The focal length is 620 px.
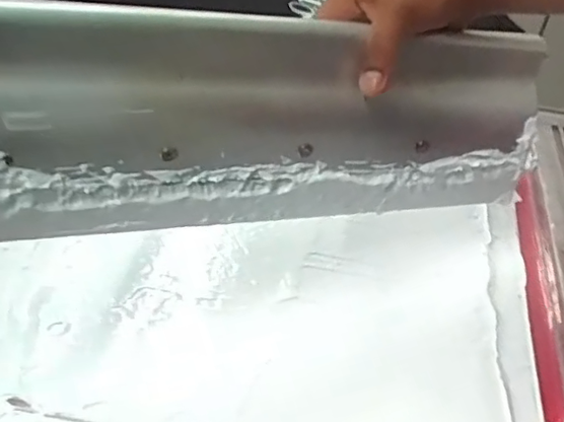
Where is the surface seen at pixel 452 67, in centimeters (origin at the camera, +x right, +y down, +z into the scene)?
(12.7, -10.6, 44.9)

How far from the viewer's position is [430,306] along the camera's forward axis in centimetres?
52.4

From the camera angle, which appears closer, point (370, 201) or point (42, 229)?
point (42, 229)

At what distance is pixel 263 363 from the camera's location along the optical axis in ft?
1.562

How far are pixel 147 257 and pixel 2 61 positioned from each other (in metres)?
0.238

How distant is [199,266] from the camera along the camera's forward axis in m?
0.540

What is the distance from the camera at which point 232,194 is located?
1.372 ft

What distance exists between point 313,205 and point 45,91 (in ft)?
0.635

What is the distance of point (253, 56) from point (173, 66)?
0.051 m

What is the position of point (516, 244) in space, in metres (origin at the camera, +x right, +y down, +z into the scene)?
(0.220, 0.032, 0.572)

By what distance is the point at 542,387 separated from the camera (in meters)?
0.474

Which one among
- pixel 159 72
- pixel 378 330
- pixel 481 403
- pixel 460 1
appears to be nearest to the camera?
pixel 159 72

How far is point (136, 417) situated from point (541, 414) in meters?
0.290

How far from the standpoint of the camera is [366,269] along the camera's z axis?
552 millimetres

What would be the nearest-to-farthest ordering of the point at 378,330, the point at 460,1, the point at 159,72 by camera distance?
the point at 159,72 → the point at 460,1 → the point at 378,330

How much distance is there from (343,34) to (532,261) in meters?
0.291

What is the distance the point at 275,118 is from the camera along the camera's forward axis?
0.414 meters

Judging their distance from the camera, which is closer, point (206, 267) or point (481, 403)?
point (481, 403)

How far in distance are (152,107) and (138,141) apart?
0.023 metres

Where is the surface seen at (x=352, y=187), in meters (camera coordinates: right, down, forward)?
(0.052, -0.017, 0.450)

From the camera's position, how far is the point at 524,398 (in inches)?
18.14

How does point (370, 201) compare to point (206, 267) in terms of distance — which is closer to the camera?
point (370, 201)

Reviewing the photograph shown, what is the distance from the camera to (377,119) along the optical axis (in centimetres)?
44.1
